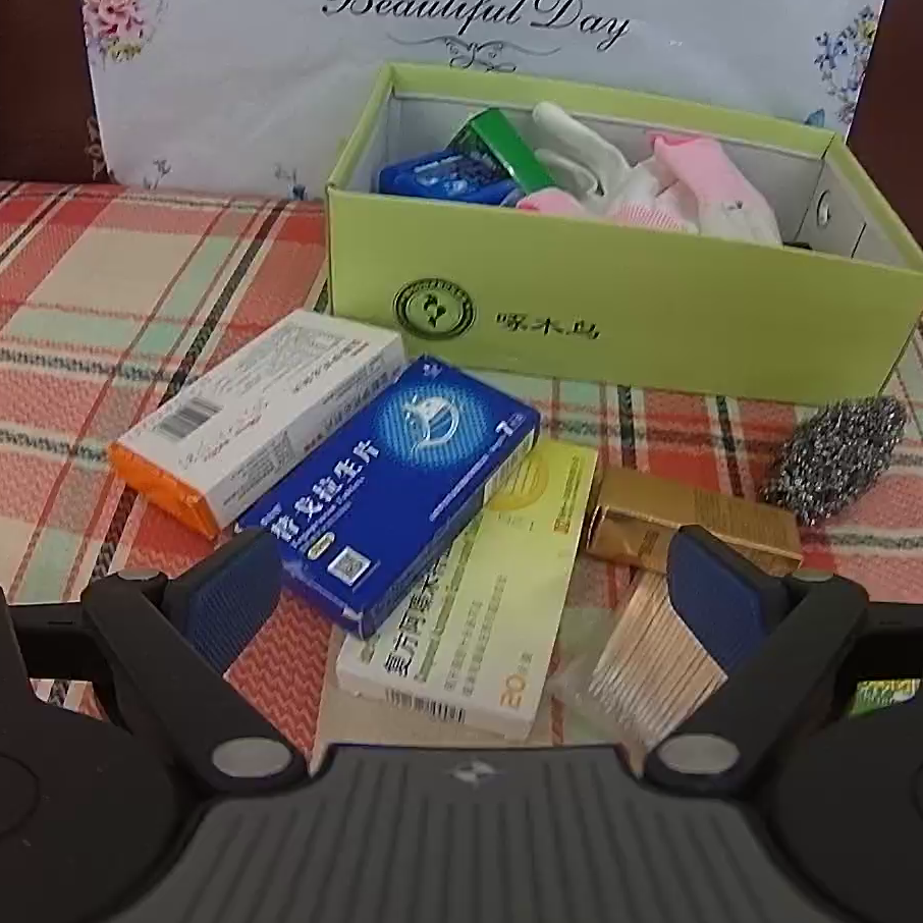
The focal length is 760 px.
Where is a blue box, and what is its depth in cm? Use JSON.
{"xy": [378, 501], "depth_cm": 25.1}
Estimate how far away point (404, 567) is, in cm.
23.4
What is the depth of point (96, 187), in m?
0.456
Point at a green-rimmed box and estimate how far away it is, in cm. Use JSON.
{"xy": [496, 290], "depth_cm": 32.2}
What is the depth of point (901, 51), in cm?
38.8
